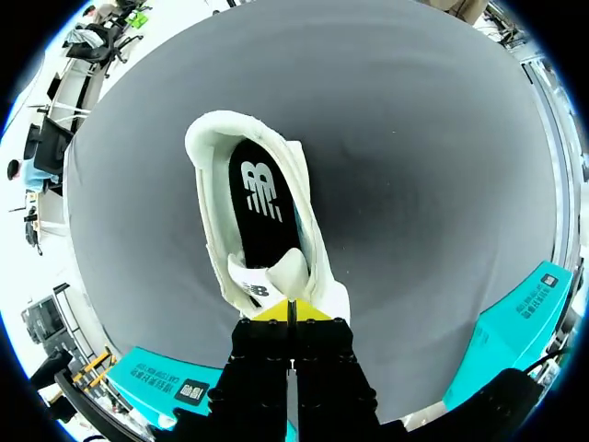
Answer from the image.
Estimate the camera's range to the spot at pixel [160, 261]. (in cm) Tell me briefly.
Maybe 24.3 centimetres.
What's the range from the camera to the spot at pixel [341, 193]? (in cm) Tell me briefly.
About 20.2 centimetres from the camera.
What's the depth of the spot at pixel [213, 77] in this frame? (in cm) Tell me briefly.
19.9 centimetres, roughly.
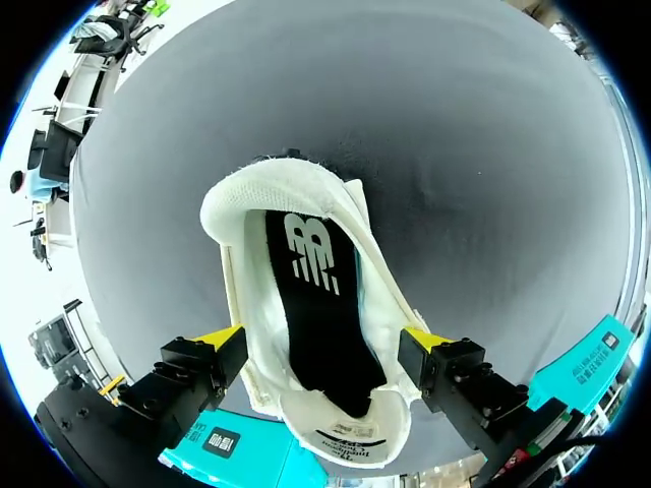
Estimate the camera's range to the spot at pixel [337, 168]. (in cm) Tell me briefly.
Maybe 16.7 centimetres.
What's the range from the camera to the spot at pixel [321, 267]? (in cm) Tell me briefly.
About 14.2 centimetres from the camera.
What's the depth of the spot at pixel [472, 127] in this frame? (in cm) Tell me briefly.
13.7 centimetres, roughly.
